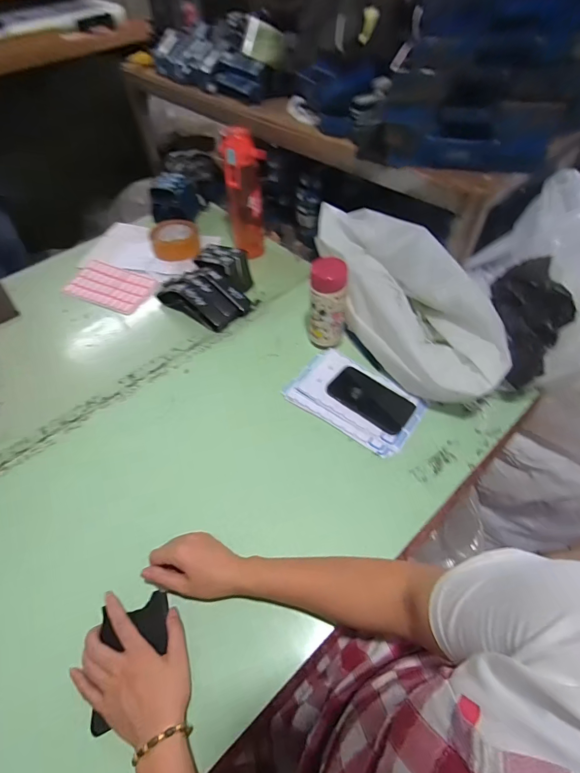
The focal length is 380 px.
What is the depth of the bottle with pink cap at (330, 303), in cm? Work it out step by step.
Endpoints: (330, 256), (325, 349)
Physical span ≈ 16.8 cm
Apparent span = √((330 − 325)² + (349 − 256)²) = 93 px
Depth = focal length × physical span / apparent span = 380 × 16.8 / 93 = 68.6 cm
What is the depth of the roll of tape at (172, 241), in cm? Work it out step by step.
Endpoints: (150, 240), (200, 240)
Physical span ≈ 12.7 cm
Apparent span = 200 − 150 = 50 px
Depth = focal length × physical span / apparent span = 380 × 12.7 / 50 = 96.5 cm
